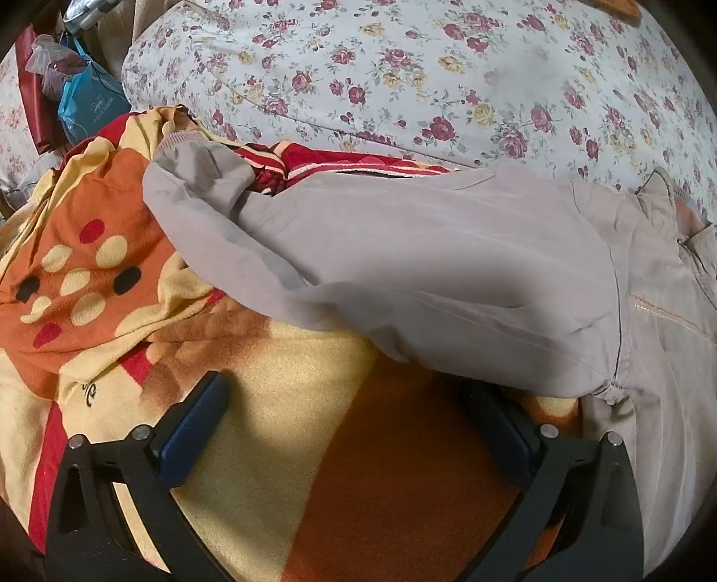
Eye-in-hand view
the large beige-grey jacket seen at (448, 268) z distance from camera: 11 centimeters.
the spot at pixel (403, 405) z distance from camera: 10 centimeters.
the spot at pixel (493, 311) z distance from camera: 9 centimeters.
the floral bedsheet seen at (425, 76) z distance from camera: 21 centimeters.
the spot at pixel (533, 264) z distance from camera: 11 centimeters.
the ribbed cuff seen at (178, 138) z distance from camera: 22 centimeters.
